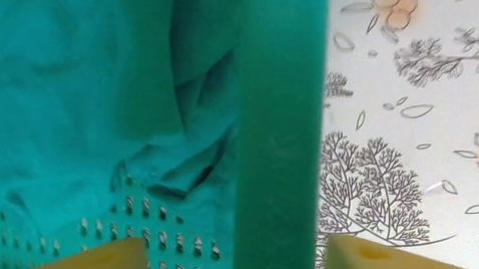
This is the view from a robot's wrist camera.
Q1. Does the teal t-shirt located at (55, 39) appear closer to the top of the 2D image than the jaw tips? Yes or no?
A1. yes

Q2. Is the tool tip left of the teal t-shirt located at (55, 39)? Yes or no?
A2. no

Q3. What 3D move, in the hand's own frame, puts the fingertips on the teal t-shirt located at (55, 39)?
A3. left: 8.1 cm / up: 2.4 cm / forward: 10.3 cm

